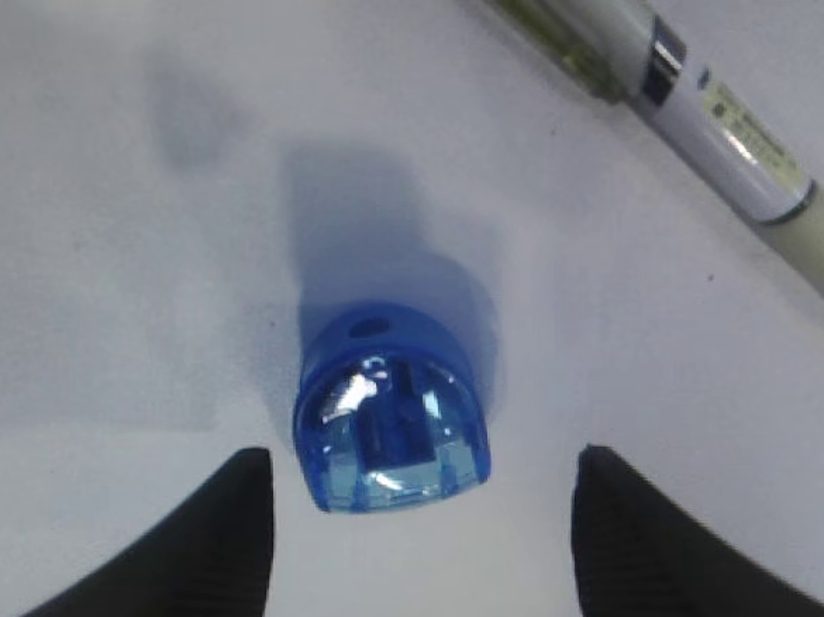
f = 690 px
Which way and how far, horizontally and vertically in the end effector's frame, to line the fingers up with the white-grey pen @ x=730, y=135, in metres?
right by 0.050 m; up by 0.059 m

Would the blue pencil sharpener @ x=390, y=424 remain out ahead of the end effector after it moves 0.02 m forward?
no

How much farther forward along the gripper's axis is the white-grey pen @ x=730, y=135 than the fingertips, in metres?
0.018 m

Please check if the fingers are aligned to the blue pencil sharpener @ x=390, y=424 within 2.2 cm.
yes

